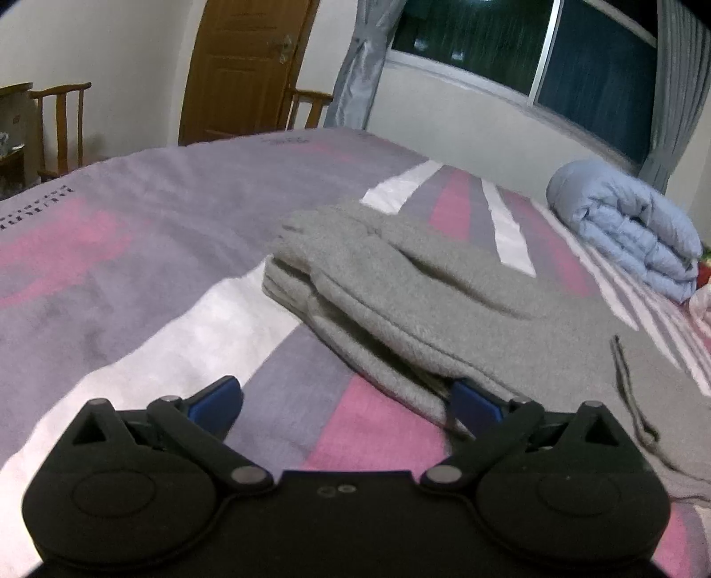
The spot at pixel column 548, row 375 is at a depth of 19 centimeters.
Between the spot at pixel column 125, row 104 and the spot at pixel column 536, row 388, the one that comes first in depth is the spot at pixel column 536, row 388.
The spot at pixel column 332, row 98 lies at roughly 148 centimeters from the camera.
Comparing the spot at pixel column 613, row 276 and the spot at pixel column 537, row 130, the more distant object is the spot at pixel column 537, row 130.
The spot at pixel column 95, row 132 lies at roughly 126 centimeters from the camera.
